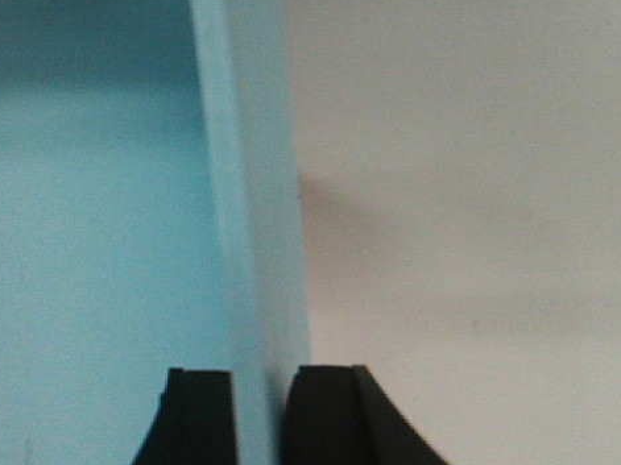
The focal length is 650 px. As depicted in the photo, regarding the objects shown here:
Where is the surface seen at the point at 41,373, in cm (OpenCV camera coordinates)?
(-8.4, 4.4, 19.9)

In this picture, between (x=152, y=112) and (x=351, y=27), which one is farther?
(x=351, y=27)

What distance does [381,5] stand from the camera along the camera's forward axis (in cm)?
35.6

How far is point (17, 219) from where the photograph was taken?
200 millimetres

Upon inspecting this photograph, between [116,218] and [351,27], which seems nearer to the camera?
[116,218]

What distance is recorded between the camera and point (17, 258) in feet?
0.657

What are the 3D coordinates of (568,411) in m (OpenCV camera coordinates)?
(0.128, 0.089, 0.335)

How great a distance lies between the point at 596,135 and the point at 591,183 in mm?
25

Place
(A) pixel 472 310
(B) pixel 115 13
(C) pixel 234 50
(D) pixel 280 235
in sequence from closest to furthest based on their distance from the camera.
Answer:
(C) pixel 234 50 → (D) pixel 280 235 → (B) pixel 115 13 → (A) pixel 472 310

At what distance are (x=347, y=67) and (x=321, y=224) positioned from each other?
8.7 cm

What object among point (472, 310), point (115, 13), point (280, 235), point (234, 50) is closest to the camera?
point (234, 50)

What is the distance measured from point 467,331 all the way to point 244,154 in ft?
0.871

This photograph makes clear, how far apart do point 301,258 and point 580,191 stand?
0.202m

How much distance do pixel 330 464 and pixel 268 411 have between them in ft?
0.041

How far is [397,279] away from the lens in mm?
348

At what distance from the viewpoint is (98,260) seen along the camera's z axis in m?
0.201

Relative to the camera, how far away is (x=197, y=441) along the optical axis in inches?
3.50

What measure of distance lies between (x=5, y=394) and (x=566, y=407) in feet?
0.861

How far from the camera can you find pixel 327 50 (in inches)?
14.16

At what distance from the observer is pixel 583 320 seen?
13.16 inches

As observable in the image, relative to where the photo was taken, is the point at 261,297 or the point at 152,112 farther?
the point at 152,112

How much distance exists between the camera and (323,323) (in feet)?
1.166

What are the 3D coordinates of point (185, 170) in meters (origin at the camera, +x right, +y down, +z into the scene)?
(-0.039, -0.019, 0.201)
